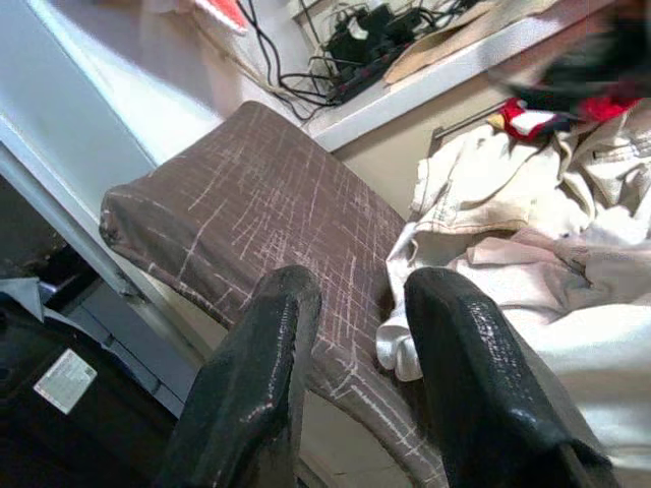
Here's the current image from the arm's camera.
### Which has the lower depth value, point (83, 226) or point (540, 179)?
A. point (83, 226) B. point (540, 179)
B

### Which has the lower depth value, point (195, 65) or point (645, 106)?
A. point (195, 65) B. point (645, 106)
B

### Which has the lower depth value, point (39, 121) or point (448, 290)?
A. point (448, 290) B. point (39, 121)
A

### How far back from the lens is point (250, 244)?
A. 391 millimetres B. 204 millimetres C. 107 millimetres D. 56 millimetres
A

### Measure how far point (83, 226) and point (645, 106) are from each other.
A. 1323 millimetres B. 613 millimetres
B

